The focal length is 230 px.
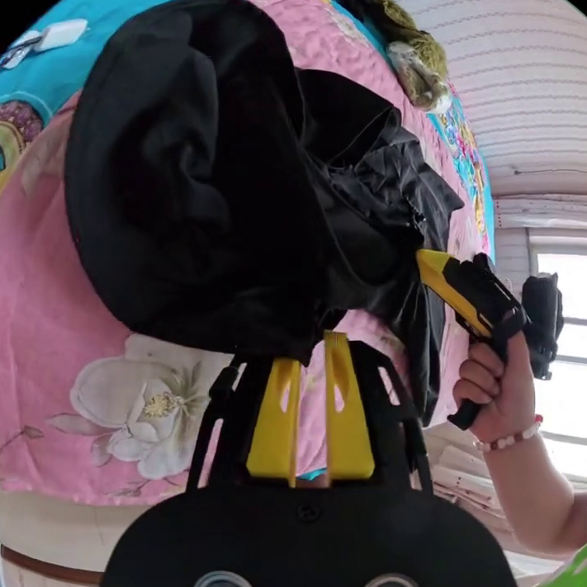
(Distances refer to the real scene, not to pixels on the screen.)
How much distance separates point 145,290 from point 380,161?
28.7 cm

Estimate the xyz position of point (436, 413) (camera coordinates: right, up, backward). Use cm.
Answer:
(36.9, -30.1, -47.1)

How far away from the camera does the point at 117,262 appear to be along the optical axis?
10.1 centimetres

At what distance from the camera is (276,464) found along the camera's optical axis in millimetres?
56

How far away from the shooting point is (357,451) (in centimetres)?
5.8

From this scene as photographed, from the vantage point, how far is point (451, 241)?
1.657ft

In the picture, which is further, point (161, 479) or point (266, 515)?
point (161, 479)

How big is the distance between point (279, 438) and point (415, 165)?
1.450 feet

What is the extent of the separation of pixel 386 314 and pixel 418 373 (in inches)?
5.07

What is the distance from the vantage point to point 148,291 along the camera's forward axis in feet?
0.369

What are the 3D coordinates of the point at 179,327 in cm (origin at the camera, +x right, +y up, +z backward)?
(-6.5, -1.7, -12.3)

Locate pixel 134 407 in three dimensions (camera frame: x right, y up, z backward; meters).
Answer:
(-0.094, -0.061, -0.106)

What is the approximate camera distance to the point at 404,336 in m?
0.288

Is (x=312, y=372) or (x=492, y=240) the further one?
(x=492, y=240)

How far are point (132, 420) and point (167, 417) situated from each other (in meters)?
0.022

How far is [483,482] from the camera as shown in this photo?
884mm

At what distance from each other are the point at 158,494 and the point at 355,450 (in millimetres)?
163

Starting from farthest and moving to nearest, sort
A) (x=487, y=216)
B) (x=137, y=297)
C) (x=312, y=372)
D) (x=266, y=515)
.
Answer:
(x=487, y=216) → (x=312, y=372) → (x=137, y=297) → (x=266, y=515)

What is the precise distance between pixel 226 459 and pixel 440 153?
0.731 meters

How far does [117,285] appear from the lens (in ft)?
0.334

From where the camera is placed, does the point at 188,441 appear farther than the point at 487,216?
No

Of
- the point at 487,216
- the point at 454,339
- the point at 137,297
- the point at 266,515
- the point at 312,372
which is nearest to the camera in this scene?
the point at 266,515

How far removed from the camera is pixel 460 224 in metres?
0.549
